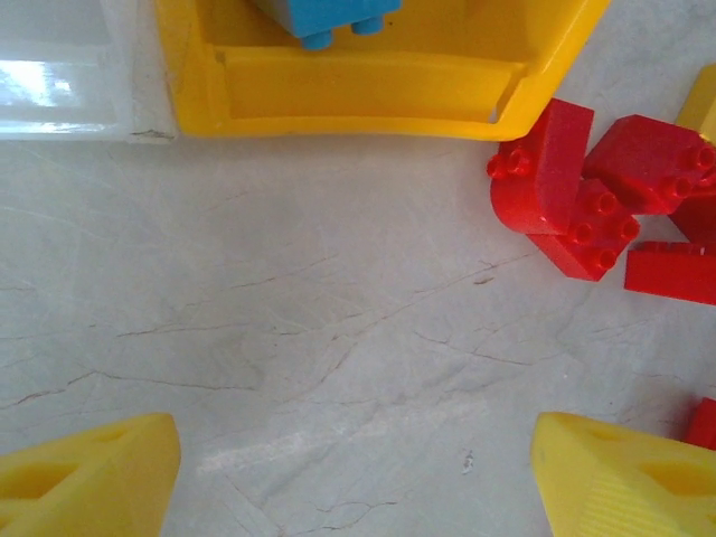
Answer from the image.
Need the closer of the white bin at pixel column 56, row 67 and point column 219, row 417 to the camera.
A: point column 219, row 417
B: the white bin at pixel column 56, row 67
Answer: B
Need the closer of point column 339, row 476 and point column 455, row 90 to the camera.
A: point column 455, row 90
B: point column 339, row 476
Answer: A
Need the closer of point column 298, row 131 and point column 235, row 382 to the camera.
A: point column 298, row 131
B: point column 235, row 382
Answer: A
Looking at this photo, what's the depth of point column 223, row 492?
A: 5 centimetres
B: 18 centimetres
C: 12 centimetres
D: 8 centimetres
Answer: B
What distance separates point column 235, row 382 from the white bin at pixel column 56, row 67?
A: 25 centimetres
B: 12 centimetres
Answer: B
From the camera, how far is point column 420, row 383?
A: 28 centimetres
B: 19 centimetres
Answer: B
